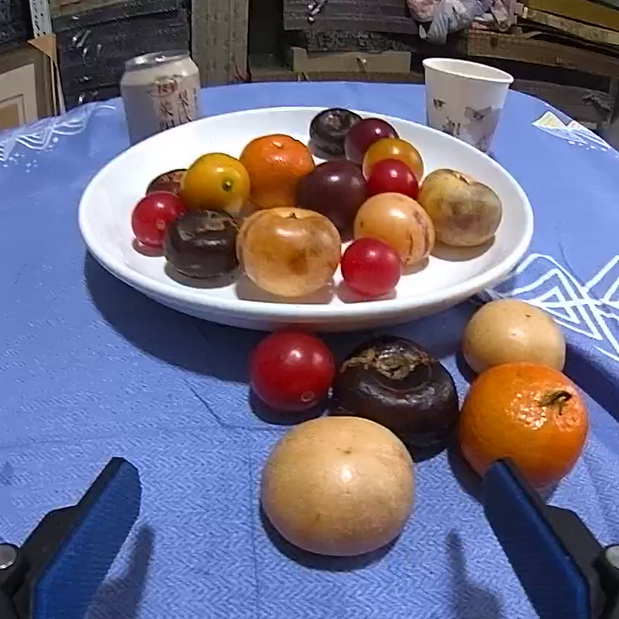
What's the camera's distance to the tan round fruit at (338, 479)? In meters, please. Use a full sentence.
In this image, the depth of the tan round fruit at (338, 479) is roughly 0.116 meters.
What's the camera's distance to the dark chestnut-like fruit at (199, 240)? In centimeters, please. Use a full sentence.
From where the picture was taken, the dark chestnut-like fruit at (199, 240) is about 19.7 centimeters away.
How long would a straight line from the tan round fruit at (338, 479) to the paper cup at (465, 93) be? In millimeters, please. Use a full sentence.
The tan round fruit at (338, 479) and the paper cup at (465, 93) are 296 millimeters apart.
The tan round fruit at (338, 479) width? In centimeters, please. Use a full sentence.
Width-wise, the tan round fruit at (338, 479) comes in at 4.3 centimeters.
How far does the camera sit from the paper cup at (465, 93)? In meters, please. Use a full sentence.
The estimated depth of the paper cup at (465, 93) from the camera is 0.284 meters.
